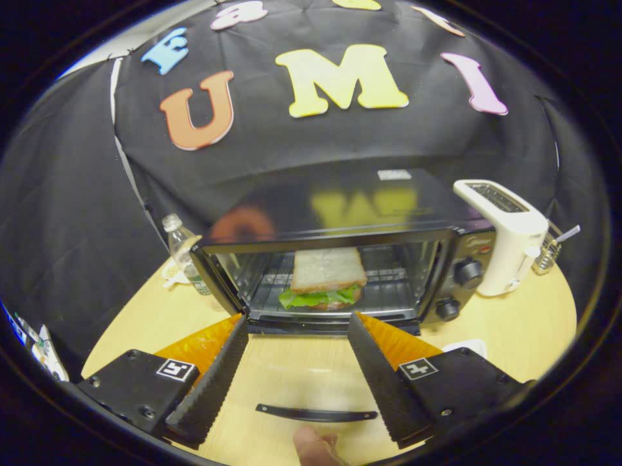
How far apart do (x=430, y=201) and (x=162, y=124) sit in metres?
0.77

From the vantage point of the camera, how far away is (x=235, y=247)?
0.658ft

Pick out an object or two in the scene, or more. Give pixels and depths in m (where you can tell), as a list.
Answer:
- knobs [466,272]: 0.164 m
- white toaster [505,233]
- handle [316,413]
- black electric oven [340,200]

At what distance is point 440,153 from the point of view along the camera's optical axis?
0.47 m

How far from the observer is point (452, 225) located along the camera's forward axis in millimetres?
159

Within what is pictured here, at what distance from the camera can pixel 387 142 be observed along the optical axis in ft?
1.62

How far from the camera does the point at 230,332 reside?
0.11 metres

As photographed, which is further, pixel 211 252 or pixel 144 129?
pixel 144 129

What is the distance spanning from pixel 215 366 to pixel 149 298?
1.862 ft

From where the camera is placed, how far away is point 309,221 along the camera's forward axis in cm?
21.6

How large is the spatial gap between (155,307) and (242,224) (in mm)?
421

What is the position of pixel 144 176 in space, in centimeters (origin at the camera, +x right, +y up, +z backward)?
(-58.8, 24.0, -53.8)

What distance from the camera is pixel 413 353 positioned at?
0.08 meters

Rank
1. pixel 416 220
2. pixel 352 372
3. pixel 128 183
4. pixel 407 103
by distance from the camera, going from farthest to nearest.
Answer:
pixel 128 183, pixel 407 103, pixel 352 372, pixel 416 220

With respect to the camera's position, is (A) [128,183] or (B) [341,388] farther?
(A) [128,183]

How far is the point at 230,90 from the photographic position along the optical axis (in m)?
0.45

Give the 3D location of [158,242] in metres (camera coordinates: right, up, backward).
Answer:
(-0.603, -0.039, -0.659)

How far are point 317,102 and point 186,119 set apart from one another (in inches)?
16.18
